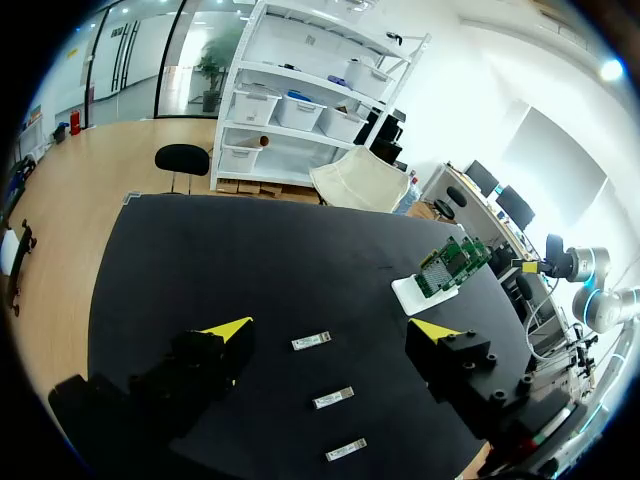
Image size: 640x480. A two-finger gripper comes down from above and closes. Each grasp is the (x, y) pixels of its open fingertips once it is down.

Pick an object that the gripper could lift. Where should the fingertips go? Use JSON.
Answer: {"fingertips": [[328, 386], [337, 410]]}

